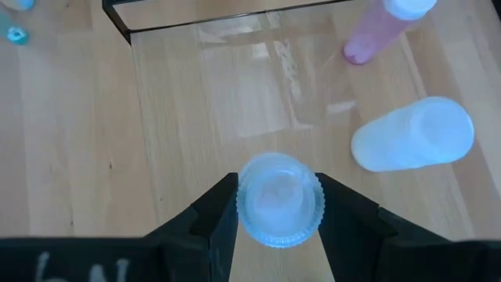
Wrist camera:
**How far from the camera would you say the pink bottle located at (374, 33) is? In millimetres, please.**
152 mm

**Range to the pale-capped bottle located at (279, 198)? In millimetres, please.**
88 mm

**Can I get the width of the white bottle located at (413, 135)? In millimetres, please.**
32 mm

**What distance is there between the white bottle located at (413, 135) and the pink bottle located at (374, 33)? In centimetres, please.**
7.1 cm

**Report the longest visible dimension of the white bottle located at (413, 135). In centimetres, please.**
6.4 cm

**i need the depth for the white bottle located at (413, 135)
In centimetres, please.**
11.7 cm

